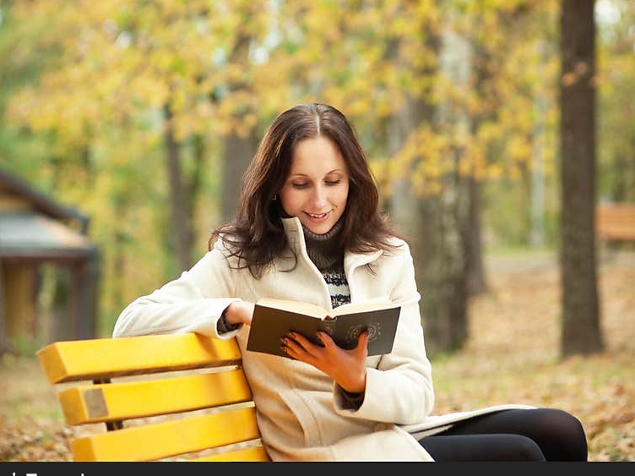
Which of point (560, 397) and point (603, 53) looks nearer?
point (560, 397)

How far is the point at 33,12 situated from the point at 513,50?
35.4ft

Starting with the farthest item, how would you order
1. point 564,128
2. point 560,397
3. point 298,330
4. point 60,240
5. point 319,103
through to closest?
point 60,240 > point 564,128 > point 560,397 > point 319,103 > point 298,330

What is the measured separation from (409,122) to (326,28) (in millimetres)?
1796

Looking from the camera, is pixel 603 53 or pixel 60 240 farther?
pixel 60 240

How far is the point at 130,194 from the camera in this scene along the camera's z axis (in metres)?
31.0

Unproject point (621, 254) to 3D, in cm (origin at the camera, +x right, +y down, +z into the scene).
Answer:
(699, 39, 2252)

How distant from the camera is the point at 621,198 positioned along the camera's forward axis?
3388 centimetres

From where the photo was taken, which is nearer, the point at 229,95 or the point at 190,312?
the point at 190,312

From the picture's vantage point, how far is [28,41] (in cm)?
2381

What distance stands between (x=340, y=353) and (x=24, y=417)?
626 cm

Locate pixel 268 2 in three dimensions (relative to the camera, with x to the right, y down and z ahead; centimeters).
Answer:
(-68, -331, 1382)

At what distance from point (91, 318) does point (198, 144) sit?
671 cm

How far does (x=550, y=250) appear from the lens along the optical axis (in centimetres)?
2992

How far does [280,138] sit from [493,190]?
30.0 m

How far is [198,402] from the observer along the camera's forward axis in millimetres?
3320

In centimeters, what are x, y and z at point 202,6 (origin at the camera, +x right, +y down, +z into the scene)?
(-162, -325, 1381)

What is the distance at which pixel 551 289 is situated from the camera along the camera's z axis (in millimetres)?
20622

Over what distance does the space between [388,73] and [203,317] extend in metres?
10.8

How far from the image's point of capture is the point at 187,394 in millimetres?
3301

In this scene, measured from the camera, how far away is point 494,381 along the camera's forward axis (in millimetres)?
9679

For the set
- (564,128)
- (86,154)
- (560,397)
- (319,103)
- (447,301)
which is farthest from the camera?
(86,154)

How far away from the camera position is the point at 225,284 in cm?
354
